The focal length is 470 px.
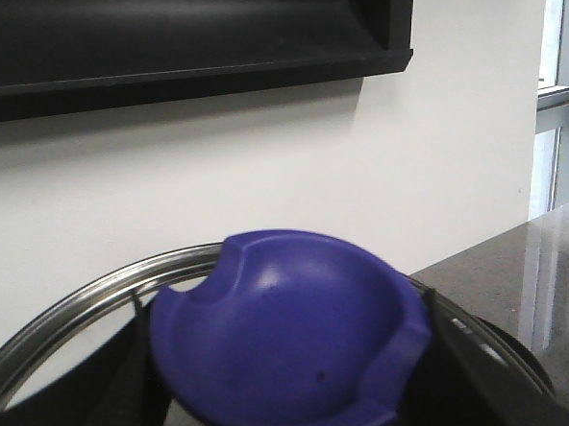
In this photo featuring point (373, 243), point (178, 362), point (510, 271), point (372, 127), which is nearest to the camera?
point (178, 362)

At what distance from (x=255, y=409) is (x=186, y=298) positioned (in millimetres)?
27

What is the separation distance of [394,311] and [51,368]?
0.228 feet

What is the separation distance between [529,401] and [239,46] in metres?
0.377

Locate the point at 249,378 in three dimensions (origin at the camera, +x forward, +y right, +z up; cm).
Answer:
(10.0, -0.7, -3.4)

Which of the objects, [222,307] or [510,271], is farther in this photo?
[510,271]

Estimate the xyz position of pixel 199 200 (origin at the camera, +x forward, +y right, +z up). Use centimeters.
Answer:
(47.2, -8.4, 1.3)

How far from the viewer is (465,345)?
0.095m

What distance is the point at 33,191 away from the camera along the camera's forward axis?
1.278ft

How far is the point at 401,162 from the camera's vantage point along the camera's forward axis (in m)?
0.612

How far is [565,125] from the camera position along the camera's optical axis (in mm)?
1403

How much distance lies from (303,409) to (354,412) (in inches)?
0.52

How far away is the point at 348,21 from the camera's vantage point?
464 millimetres

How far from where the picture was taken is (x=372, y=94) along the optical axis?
0.554 m

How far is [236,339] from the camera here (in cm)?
10.5

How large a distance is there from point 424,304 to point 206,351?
0.166ft

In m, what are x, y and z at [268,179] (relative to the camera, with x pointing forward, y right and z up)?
(0.509, -0.017, 0.036)

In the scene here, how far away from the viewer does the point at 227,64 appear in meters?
0.391

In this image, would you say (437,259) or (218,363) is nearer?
(218,363)

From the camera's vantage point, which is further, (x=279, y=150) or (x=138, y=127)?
(x=279, y=150)

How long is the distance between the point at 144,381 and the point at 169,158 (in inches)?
14.35

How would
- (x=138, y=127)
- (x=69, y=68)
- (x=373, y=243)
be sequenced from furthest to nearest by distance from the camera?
1. (x=373, y=243)
2. (x=138, y=127)
3. (x=69, y=68)

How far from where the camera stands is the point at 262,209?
515mm
